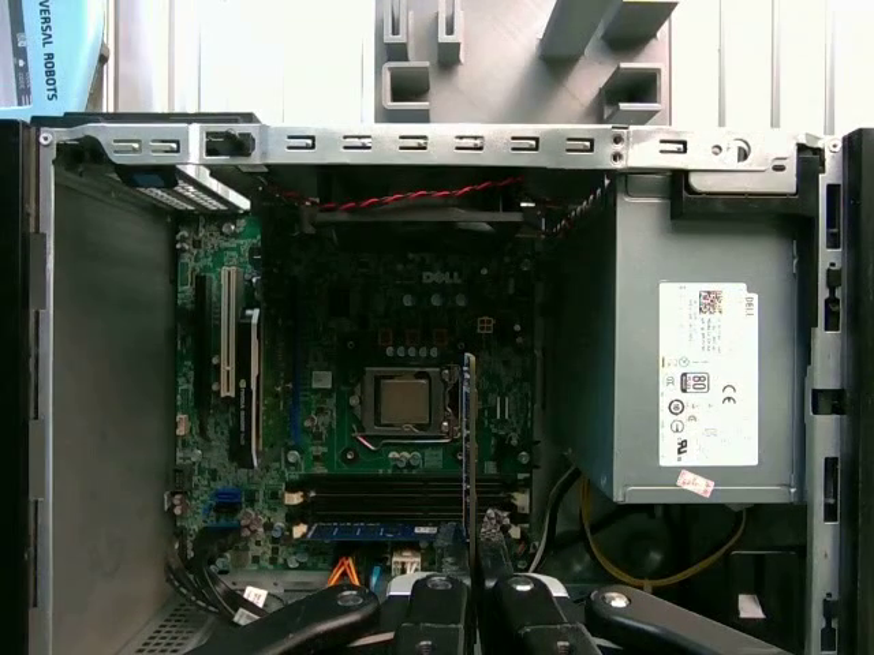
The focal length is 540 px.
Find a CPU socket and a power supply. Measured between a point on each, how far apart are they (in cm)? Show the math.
CPU socket: at (406, 403), depth: about 36.3 cm
Power supply: at (683, 367), depth: about 22.8 cm
Difference in the image plane: about 12.8 cm
Depth difference = 36.3 - 22.8 = 13.5 cm
Straight-line distance = sqrt(difference in the image plane^2 + depth difference^2) = sqrt(12.8^2 + 13.5^2) = 18.6 cm
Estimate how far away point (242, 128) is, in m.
0.212
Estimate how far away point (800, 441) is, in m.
0.227
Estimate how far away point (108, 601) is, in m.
0.298
